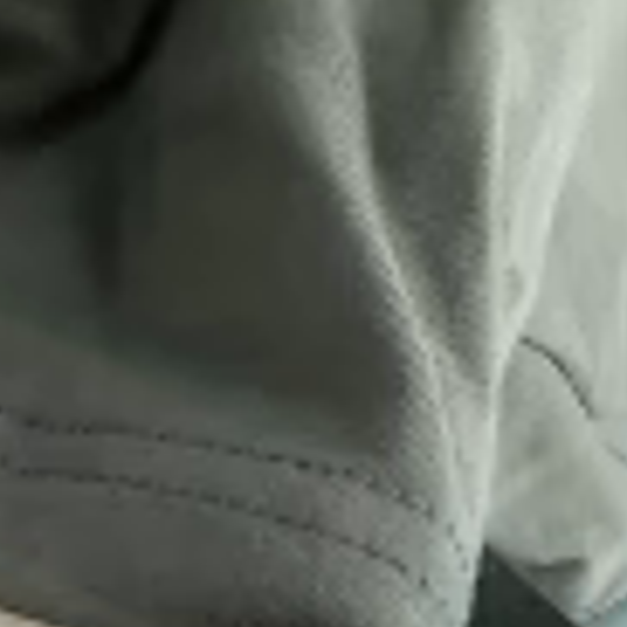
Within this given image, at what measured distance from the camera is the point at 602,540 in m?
0.50

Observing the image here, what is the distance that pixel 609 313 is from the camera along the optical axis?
1.517 ft

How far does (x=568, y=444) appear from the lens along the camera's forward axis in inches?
18.57

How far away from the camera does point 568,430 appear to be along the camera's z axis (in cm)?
46.9

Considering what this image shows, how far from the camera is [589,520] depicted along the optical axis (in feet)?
1.62
